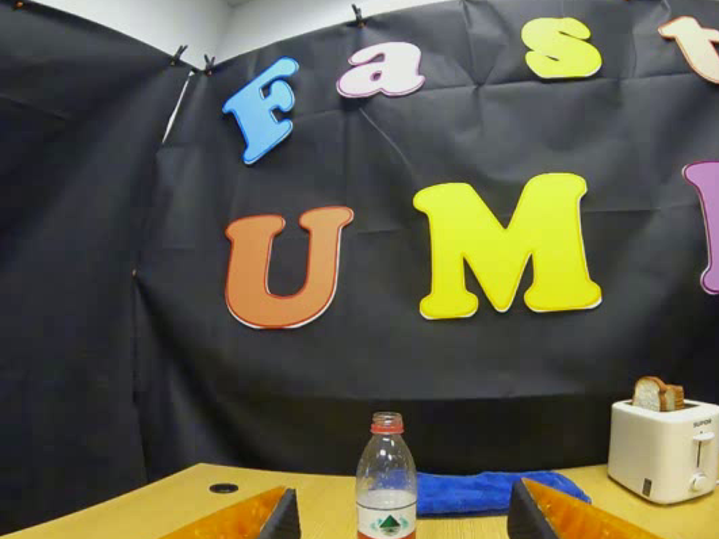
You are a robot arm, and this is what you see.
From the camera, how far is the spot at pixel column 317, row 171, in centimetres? Around 96.3 centimetres
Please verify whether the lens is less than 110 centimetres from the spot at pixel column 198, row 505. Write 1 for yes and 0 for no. 1
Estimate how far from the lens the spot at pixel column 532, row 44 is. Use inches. Around 34.6 inches
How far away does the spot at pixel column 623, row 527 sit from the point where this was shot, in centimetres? Around 8.4 centimetres
